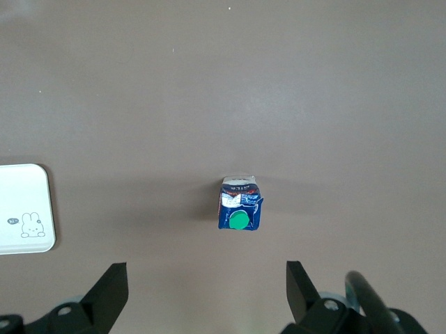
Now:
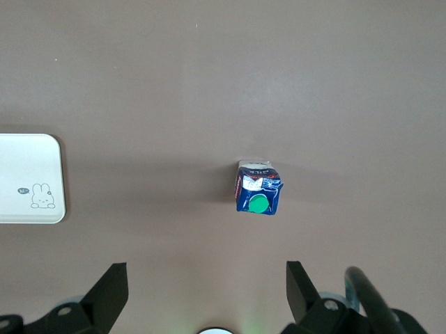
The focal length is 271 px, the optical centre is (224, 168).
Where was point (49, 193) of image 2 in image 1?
[38, 221]
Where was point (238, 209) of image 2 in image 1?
[220, 227]
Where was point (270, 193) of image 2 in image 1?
[249, 208]
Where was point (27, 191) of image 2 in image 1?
[17, 221]
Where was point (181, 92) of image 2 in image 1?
[162, 114]
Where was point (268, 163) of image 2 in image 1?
[252, 177]
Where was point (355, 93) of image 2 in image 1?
[331, 104]
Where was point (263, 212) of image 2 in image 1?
[245, 228]
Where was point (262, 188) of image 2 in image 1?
[241, 204]
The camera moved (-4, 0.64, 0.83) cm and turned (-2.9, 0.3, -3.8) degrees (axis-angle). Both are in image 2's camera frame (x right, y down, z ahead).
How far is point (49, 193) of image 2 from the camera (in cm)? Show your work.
Match in image 1: (38, 221)
Lens distortion: small
With the camera's turn undone = (38, 221) rotated by (2.9, -0.3, 3.8) degrees = (35, 195)
Shift in x = 35 - 49 = -14 px
Pixels from centre = 35 - 224 = -189 px
Depth = (focal length · move right - pixels from centre · move ahead) / shift = (271 · (-4) - (-189) · 0.83) / (-14) = (-1084 - (-156.87)) / (-14) = -927.13 / (-14) = 66.2 cm
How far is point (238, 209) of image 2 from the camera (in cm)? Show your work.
Match in image 1: (220, 227)
Lens distortion: small
With the camera's turn undone = (220, 227) rotated by (2.9, -0.3, 3.8) degrees = (215, 212)
Shift in x = 215 - 238 = -23 px
Pixels from centre = 215 - 224 = -9 px
Depth = (focal length · move right - pixels from centre · move ahead) / shift = (271 · (-4) - (-9) · 0.83) / (-23) = (-1084 - (-7.47)) / (-23) = -1076.53 / (-23) = 46.8 cm
